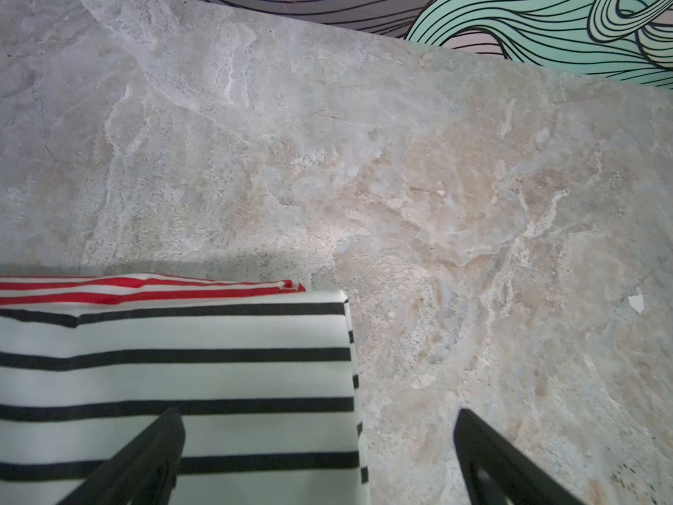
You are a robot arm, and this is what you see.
(1) The surface at 36,377 — depth?
Solution: 10.9 cm
(2) The surface at 54,312 — depth?
Solution: 12.3 cm
(3) The surface at 525,372 — depth?
Solution: 21.0 cm
(4) The surface at 141,264 — depth?
Solution: 17.4 cm
(5) The surface at 282,257 — depth?
Solution: 20.0 cm
(6) The surface at 297,256 — depth?
Solution: 20.3 cm
(7) What's the range from the camera to the surface at 419,401?
Solution: 18.2 cm
